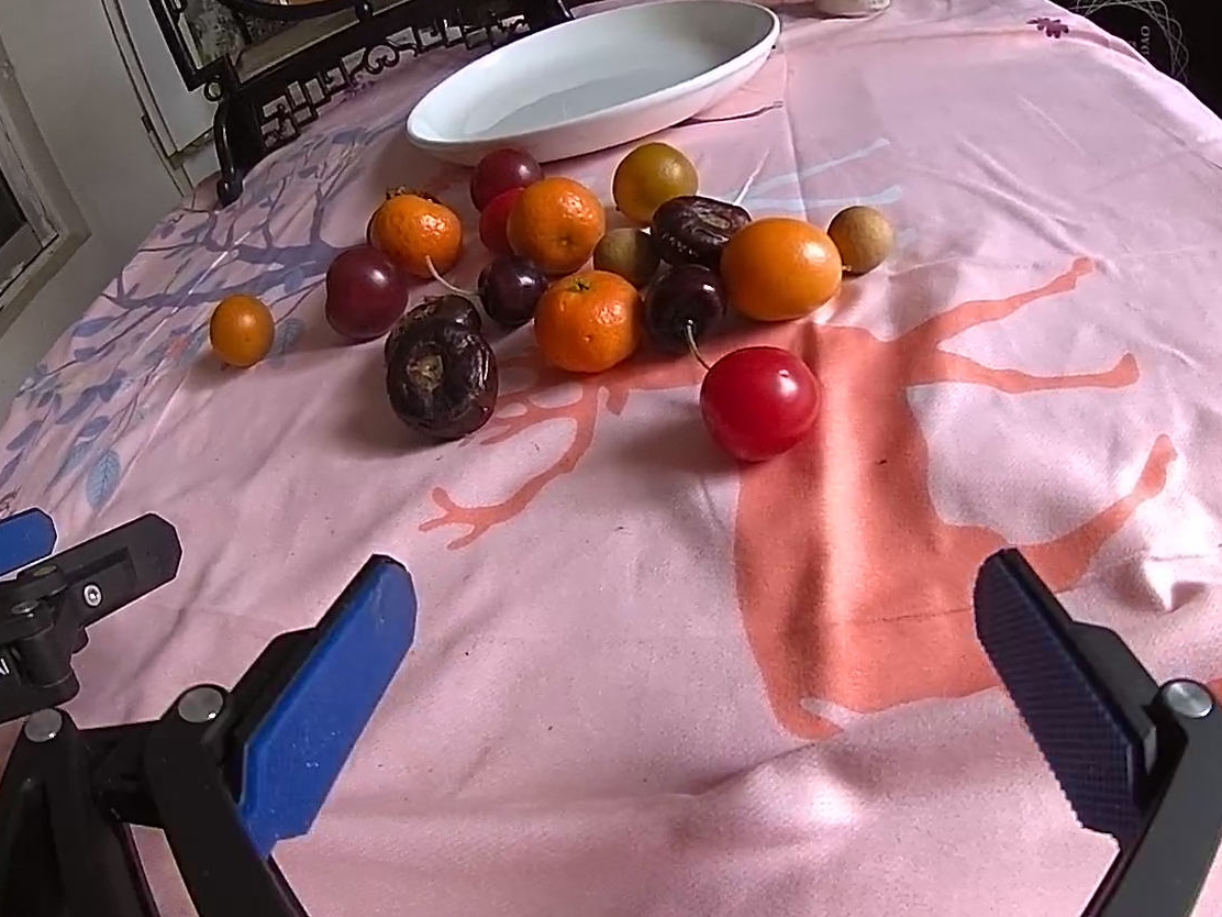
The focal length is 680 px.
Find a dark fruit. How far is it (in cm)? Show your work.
Pixel: (686, 306)
Endpoints: (648, 335), (719, 279)
Span in the image = √((719 − 648)² + (335 − 279)²) = 90 px
Physical span ≈ 2.9 cm
Depth = focal length × physical span ÷ span in the image = 680 × 2.9 ÷ 90 = 21.9 cm
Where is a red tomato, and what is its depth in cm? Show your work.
Pixel: (759, 395)
Endpoints: (714, 438), (805, 362)
Span in the image = √((805 − 714)² + (438 − 362)²) = 119 px
Physical span ≈ 3.2 cm
Depth = focal length × physical span ÷ span in the image = 680 × 3.2 ÷ 119 = 18.3 cm
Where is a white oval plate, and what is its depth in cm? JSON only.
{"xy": [612, 77], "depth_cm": 45.8}
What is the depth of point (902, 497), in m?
0.169
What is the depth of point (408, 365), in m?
0.216
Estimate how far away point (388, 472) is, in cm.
21.2
